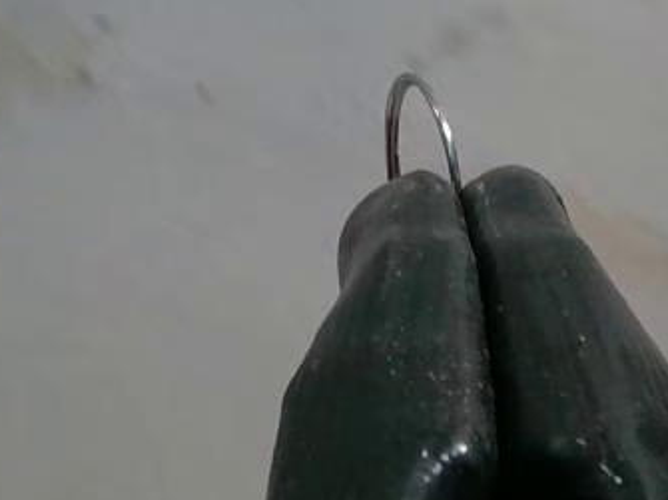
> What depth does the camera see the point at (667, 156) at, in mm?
That's 379 mm.
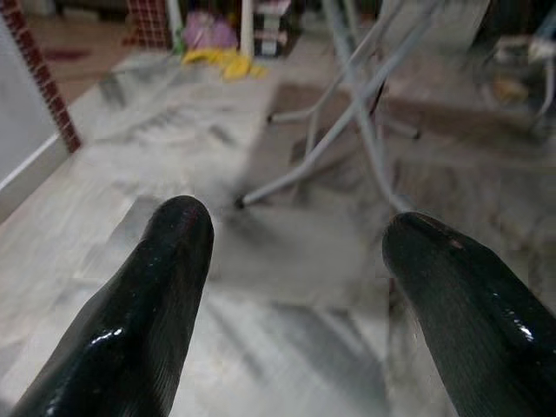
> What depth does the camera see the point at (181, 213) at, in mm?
That's 89 mm.
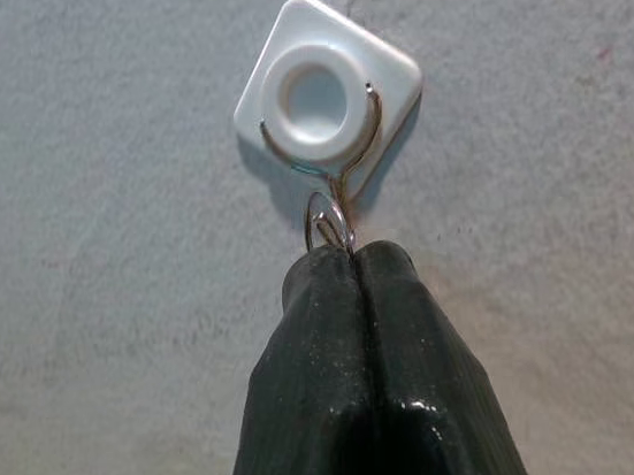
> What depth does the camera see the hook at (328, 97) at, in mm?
That's 111 mm.
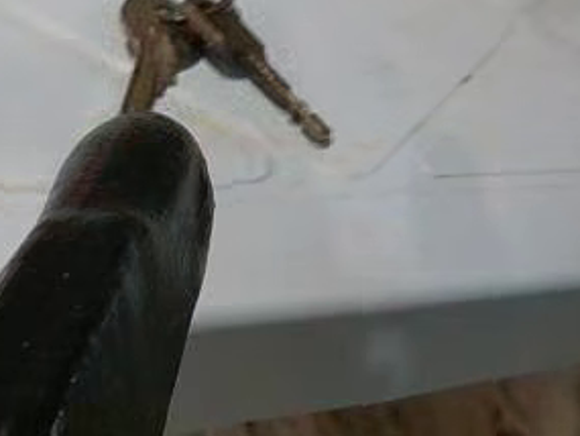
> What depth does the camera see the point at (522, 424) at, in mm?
That's 1039 mm.
